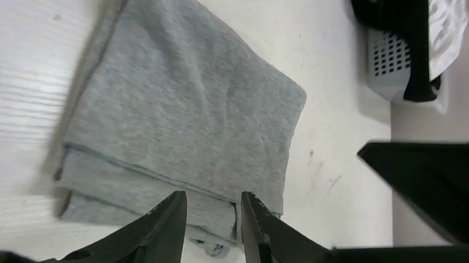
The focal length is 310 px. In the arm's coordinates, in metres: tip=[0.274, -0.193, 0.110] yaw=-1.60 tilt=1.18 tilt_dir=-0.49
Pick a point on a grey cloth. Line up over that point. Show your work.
Grey cloth: at (181, 109)
Spot straight below the gripper: (122, 197)
Error right in the picture: about 0.047 m
Error up in the picture: about 0.069 m
Picture right, in the arm's axes = (cos(yaw), sin(yaw)) = (cos(-1.60), sin(-1.60)) = (-0.029, -1.000)
Picture up, in the arm's axes = (-sin(yaw), cos(yaw)) = (1.000, -0.029)
Move = error right * picture right + error up * picture up = 0.047 * (-0.029, -1.000) + 0.069 * (1.000, -0.029) = (0.068, -0.049) m
Target = tip + move = (0.274, -0.193) + (0.068, -0.049) = (0.342, -0.242) m
Distance to move = sqrt(0.068^2 + (-0.049)^2) = 0.084 m
Lined up already (within 0.02 m)? 0.084 >= 0.02, so no
